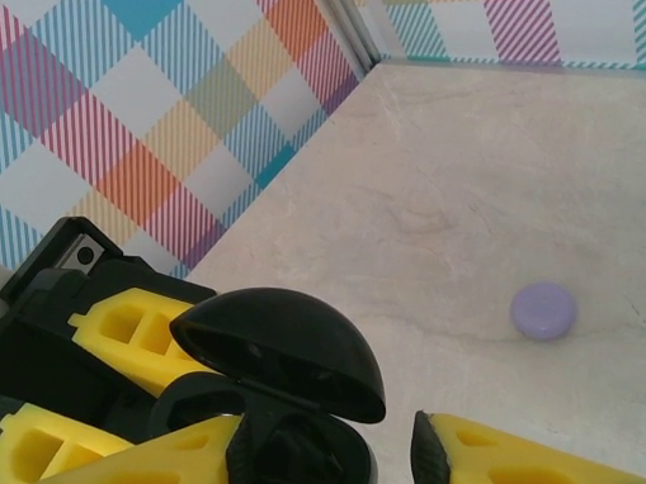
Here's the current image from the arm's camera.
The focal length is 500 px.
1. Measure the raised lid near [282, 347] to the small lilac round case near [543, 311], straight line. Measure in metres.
That's roughly 0.36 metres.
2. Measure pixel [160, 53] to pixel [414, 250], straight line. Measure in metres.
That's roughly 0.43 metres.
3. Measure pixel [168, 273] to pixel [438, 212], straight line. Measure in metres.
That's roughly 0.43 metres.
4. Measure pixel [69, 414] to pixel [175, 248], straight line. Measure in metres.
That's roughly 0.64 metres.
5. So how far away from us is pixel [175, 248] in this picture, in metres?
0.76 metres or so.
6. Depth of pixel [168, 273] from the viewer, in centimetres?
About 76 centimetres from the camera.
